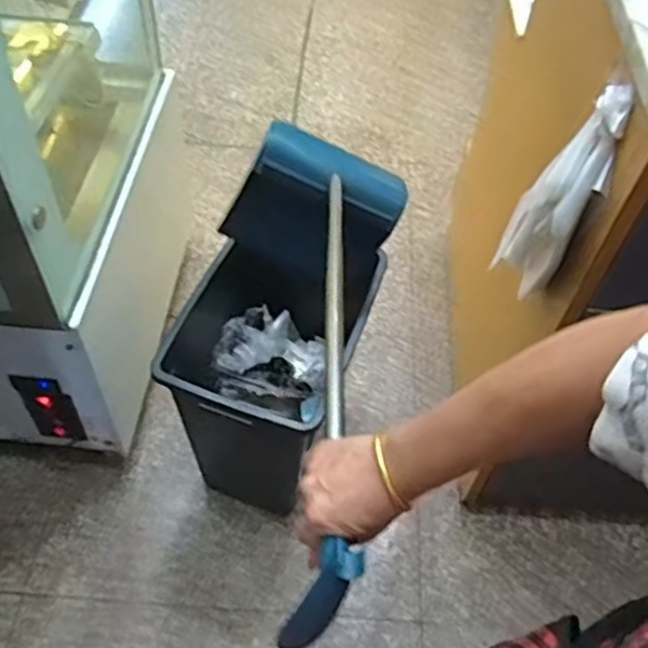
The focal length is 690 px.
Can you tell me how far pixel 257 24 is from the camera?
255.6 cm

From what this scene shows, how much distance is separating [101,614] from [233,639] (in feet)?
0.77

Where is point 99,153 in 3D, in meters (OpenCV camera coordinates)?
(-0.425, -0.323, 1.306)

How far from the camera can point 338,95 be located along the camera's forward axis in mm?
2247

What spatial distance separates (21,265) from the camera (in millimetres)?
906

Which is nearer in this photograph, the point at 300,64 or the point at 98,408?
the point at 98,408

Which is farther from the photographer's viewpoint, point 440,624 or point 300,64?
point 300,64

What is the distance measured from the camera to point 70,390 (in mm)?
1166

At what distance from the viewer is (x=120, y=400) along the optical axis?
4.696 feet

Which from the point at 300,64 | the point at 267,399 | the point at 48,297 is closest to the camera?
the point at 48,297

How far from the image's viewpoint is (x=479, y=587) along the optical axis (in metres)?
1.28

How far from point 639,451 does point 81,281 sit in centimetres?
88.8

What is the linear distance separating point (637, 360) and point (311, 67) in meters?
2.22

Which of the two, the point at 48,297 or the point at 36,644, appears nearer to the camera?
the point at 48,297

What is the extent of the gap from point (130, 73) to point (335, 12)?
1.45m

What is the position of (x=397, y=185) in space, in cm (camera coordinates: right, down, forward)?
(10.9, -20.7, 102.6)

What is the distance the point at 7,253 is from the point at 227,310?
0.53 m

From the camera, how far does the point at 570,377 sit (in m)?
0.39

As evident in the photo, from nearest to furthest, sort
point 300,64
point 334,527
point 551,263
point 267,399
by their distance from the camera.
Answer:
point 334,527 → point 551,263 → point 267,399 → point 300,64

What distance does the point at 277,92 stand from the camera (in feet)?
7.30

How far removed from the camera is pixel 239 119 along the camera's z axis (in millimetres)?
2107

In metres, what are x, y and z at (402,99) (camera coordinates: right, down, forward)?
(0.258, -0.737, 2.244)

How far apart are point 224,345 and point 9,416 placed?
16.03 inches
